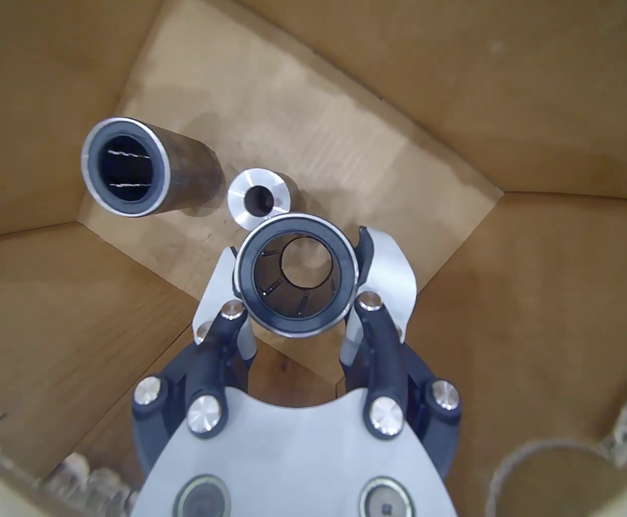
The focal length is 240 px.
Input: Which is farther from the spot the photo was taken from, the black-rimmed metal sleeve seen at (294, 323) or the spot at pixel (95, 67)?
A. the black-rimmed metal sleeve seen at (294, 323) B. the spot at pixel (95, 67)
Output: B.
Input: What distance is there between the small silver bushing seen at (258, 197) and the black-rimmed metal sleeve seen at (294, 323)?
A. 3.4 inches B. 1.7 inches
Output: A.
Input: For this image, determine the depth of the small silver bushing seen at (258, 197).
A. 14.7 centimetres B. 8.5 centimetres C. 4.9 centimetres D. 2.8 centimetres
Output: A.
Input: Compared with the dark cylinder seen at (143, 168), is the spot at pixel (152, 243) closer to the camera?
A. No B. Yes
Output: A.
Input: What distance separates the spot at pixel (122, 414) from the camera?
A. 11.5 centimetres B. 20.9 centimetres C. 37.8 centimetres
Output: A.
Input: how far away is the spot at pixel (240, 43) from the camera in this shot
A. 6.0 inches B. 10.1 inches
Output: A.
